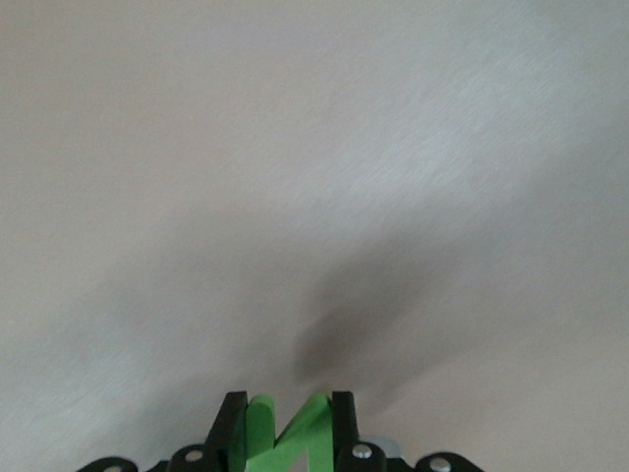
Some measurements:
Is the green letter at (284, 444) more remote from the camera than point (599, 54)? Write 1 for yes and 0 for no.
0

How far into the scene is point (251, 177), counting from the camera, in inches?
7.2 in.

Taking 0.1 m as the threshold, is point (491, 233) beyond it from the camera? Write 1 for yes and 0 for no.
1

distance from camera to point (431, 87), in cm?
17.7 cm.

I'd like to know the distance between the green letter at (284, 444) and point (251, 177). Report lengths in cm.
10.1 cm.

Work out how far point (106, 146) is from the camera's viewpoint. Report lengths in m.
0.188 m.

